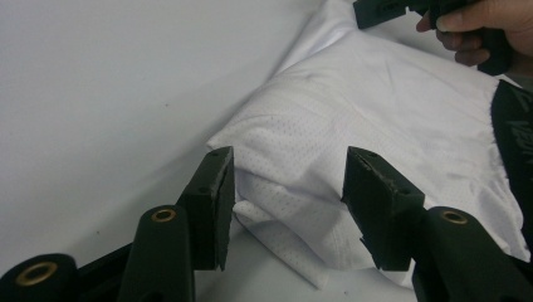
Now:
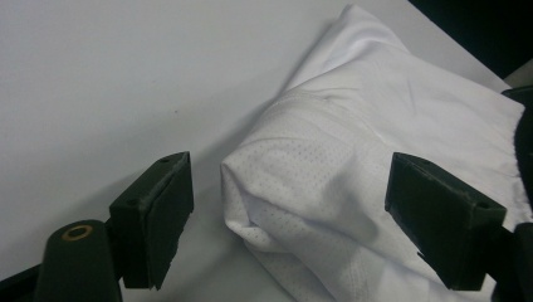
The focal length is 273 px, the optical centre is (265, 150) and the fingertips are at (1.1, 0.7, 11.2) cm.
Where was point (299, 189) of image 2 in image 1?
[278, 160]
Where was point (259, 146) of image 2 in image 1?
[240, 125]
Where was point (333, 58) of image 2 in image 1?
[315, 46]
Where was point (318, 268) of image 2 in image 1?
[306, 235]
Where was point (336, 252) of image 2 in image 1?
[318, 215]
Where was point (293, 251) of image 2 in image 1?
[280, 218]
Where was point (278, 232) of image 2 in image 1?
[264, 201]
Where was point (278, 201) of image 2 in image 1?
[259, 171]
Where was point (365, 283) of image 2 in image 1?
[347, 242]
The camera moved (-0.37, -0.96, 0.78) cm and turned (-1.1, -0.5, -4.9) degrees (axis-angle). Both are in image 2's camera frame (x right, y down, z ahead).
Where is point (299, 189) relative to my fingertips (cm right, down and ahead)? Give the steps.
In image 1: (278, 160)
Lens distortion: small
Without the rotation = (278, 160) rotated by (1.1, 0.5, 4.9) degrees = (280, 156)
Disparity in y = 156 - 189 = -33 px
Pixels from centre = 156 - 150 = 6 px
Depth = (focal length · move down - pixels from centre · move ahead) / disparity = (273 · (-0.96) - 6 · 0.78) / (-33) = (-262.08 - 4.68) / (-33) = -266.76 / (-33) = 8.1 cm
Right of the camera = (x - centre x) · depth / focal length = (299 - 265) · 8.1 / 273 = 1.0 cm
Down from the camera = (y - centre y) · depth / focal length = (189 - 150) · 8.1 / 273 = 1.2 cm
From the fingertips = (right, down, depth) - fingertips = (1.0, 1.2, 8.1) - (1.1, 0.7, 11.2) = (-0.1, 0.5, -3.1) cm
Between the fingers? maybe
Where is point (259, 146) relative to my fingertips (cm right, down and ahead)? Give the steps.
In image 1: (240, 125)
Lens distortion: small
Without the rotation = (240, 125) rotated by (1.1, 0.5, 4.9) degrees = (245, 118)
Disparity in y = 118 - 146 = -28 px
Pixels from centre = 118 - 150 = -32 px
Depth = (focal length · move down - pixels from centre · move ahead) / disparity = (273 · (-0.96) - (-32) · 0.78) / (-28) = (-262.08 - (-24.96)) / (-28) = -237.12 / (-28) = 8.5 cm
Right of the camera = (x - centre x) · depth / focal length = (259 - 265) · 8.5 / 273 = -0.2 cm
Down from the camera = (y - centre y) · depth / focal length = (146 - 150) · 8.5 / 273 = -0.1 cm
From the fingertips = (right, down, depth) - fingertips = (-0.2, -0.1, 8.5) - (1.1, 0.7, 11.2) = (-1.3, -0.8, -2.7) cm
Between the fingers? maybe
